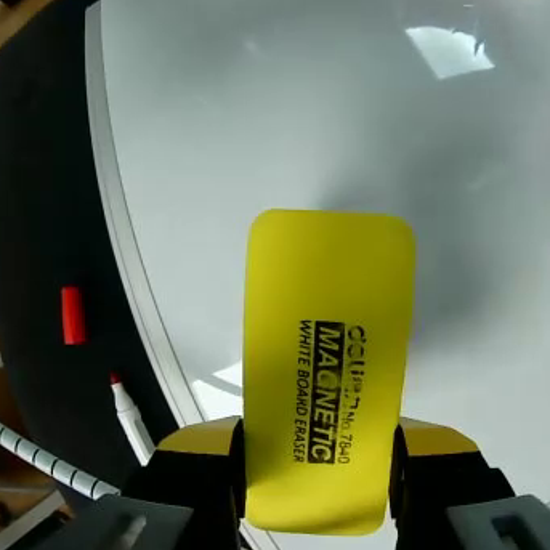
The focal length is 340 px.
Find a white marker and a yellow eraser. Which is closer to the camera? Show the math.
White marker: pixel (125, 408), depth ≈ 17.5 cm
Yellow eraser: pixel (329, 275), depth ≈ 8.8 cm
Compare the depths: 8.8 < 17.5
Closer to the camera: yellow eraser
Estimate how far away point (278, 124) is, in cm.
18.2
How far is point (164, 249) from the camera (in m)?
0.181
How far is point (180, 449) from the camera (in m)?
0.075
